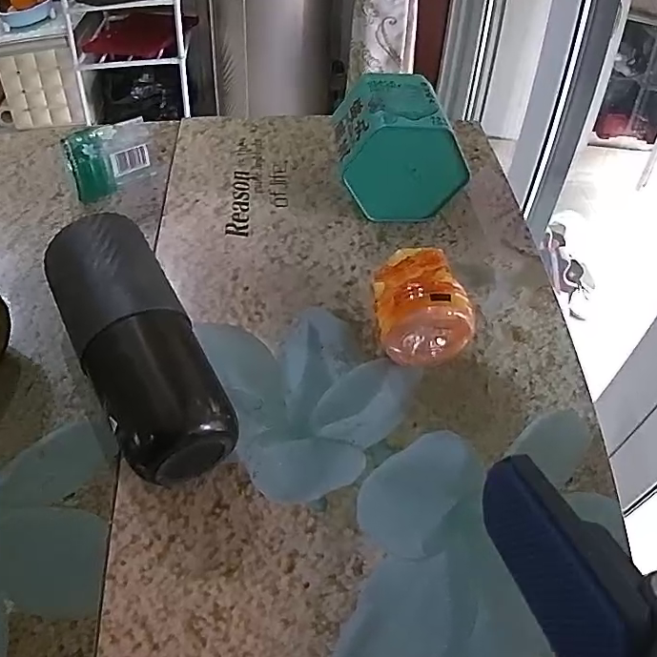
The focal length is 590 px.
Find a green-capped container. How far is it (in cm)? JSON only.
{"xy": [404, 168], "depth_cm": 45.2}
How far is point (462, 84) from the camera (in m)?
1.49
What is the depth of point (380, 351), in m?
0.41
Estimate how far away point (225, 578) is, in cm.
30.7
